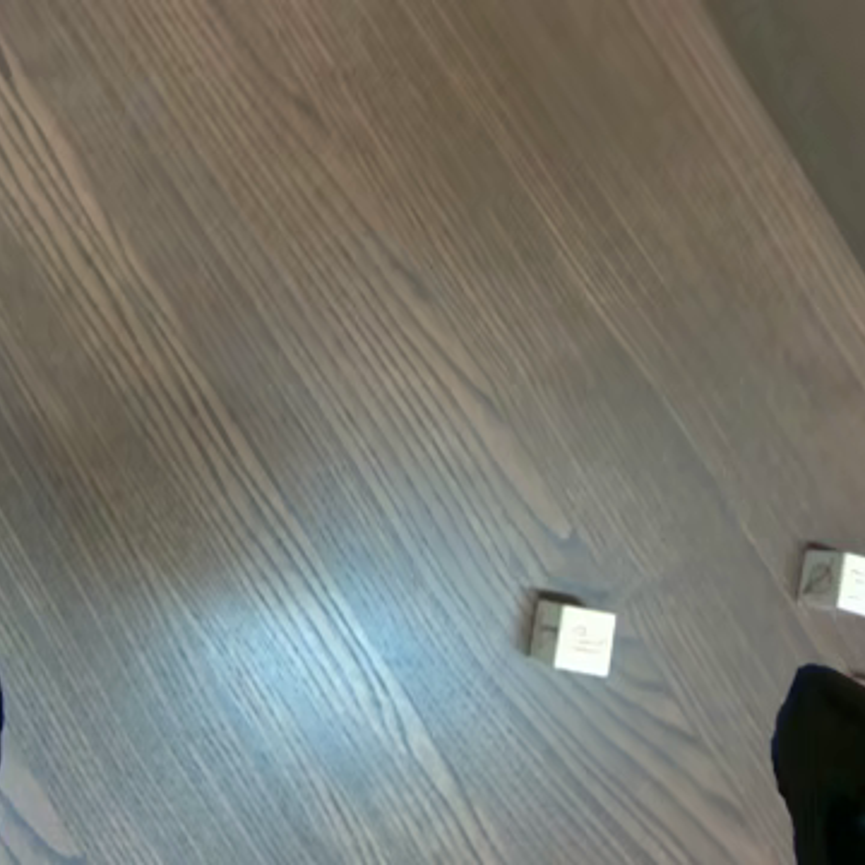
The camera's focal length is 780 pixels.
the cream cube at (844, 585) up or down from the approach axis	down
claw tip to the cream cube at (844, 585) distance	423 mm
